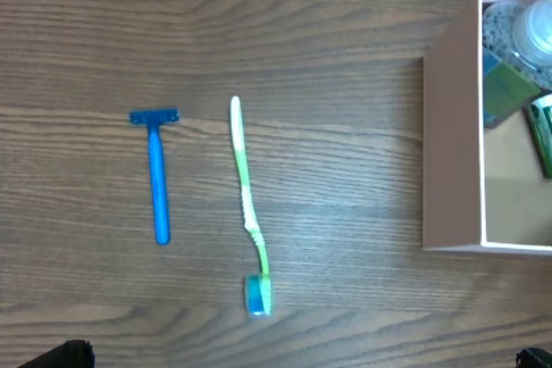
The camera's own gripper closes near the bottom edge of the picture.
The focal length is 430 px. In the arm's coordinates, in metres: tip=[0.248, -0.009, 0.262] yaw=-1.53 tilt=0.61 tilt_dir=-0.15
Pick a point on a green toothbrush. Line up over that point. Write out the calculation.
Green toothbrush: pixel (258, 282)
Spot straight below the gripper: (262, 295)
Offset right in the image ~ -0.004 m
Offset up in the image ~ 0.010 m
Image right, in the arm's axes = (cos(yaw), sin(yaw)) = (cos(-1.53), sin(-1.53)) = (0.041, -0.999)
Image up, in the arm's axes = (-sin(yaw), cos(yaw)) = (0.999, 0.041)
Move = offset right * image right + offset up * image up = -0.004 * (0.041, -0.999) + 0.010 * (0.999, 0.041) = (0.010, 0.004) m
Goal = tip + move = (0.248, -0.009) + (0.010, 0.004) = (0.258, -0.005) m
Distance to move = sqrt(0.010**2 + 0.004**2) = 0.011 m
Lined up before the move (within 0.02 m)? 0.011 < 0.02, so yes
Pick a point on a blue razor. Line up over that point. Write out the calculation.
Blue razor: pixel (152, 118)
Spot straight below the gripper: (262, 295)
Offset right in the image ~ -0.096 m
Offset up in the image ~ 0.147 m
Image right, in the arm's axes = (cos(yaw), sin(yaw)) = (cos(-1.53), sin(-1.53)) = (0.041, -0.999)
Image up, in the arm's axes = (-sin(yaw), cos(yaw)) = (0.999, 0.041)
Move = offset right * image right + offset up * image up = -0.096 * (0.041, -0.999) + 0.147 * (0.999, 0.041) = (0.143, 0.102) m
Goal = tip + move = (0.248, -0.009) + (0.143, 0.102) = (0.391, 0.093) m
Distance to move = sqrt(0.143**2 + 0.102**2) = 0.176 m
Lined up before the move (within 0.02 m)? 0.176 >= 0.02, so no
